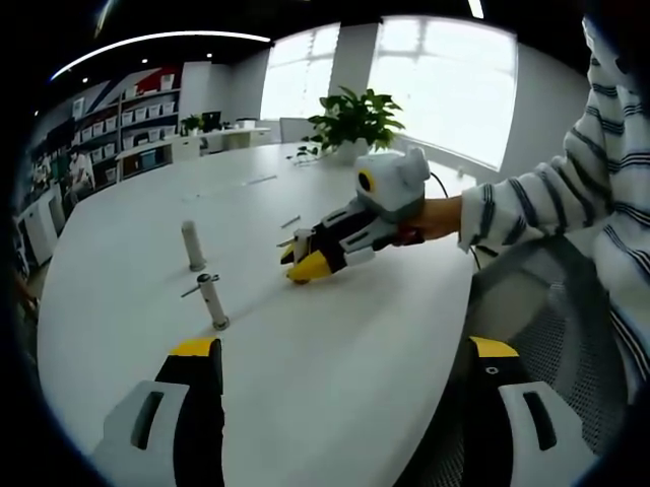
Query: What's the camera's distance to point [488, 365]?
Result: About 2.8 inches.
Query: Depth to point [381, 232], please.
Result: About 9.3 inches.
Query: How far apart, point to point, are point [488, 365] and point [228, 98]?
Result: About 241.1 inches.
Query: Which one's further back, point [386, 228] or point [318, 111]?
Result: Point [318, 111].
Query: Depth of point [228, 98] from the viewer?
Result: About 153.8 inches.
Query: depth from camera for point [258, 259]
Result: About 11.1 inches.
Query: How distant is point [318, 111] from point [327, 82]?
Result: About 19.6 inches.
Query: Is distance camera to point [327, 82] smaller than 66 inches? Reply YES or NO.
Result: NO.
